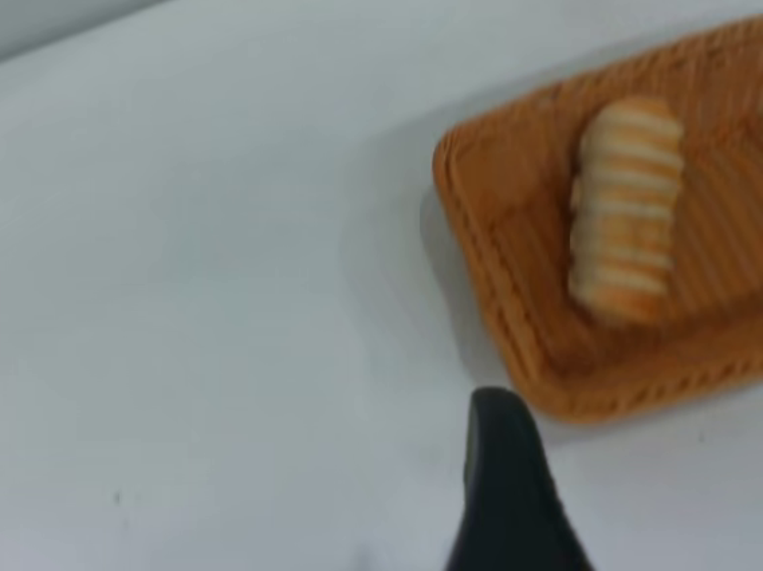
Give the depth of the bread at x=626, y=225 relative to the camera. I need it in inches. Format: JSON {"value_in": 20.0}
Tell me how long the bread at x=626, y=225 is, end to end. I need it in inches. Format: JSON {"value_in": 5.7}
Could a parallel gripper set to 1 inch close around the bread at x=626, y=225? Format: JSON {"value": false}
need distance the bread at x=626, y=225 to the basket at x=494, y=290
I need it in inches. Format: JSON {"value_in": 4.0}
